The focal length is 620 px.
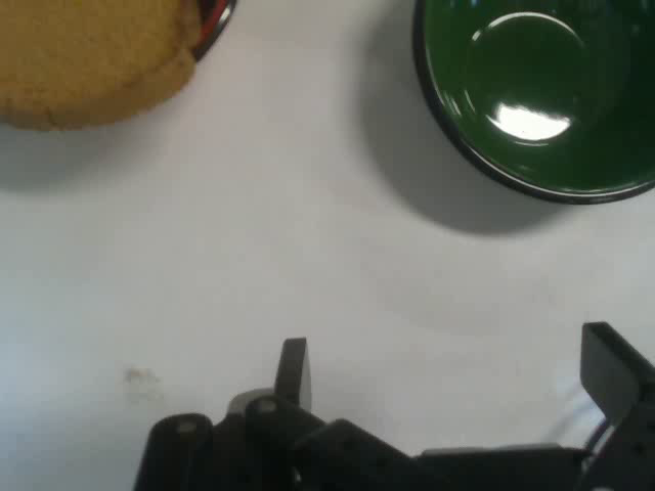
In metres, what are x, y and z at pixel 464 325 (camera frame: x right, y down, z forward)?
(0.082, 0.049, 0.376)

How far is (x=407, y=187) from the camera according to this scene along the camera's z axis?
376 mm

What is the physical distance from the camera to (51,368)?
0.353 meters

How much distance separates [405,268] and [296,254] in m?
0.067

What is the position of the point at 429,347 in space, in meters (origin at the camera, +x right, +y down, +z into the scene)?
(0.061, 0.062, 0.374)

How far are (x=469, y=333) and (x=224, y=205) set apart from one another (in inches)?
6.55

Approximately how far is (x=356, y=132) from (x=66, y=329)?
20.4 cm

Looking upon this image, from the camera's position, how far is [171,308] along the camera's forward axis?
36.0 cm

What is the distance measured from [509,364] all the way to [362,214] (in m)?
0.128

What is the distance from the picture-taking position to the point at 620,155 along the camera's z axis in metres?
0.346

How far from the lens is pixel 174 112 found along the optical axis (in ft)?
1.200

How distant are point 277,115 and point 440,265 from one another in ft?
0.439

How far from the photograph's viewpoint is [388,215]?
1.228ft

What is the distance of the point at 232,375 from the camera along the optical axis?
1.188 feet

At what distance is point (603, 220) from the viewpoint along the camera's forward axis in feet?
1.270

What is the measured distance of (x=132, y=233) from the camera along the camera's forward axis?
36.0 centimetres

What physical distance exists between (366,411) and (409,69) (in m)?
0.209

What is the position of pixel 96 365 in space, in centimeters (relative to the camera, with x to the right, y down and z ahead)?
(-13.2, 6.9, 35.5)
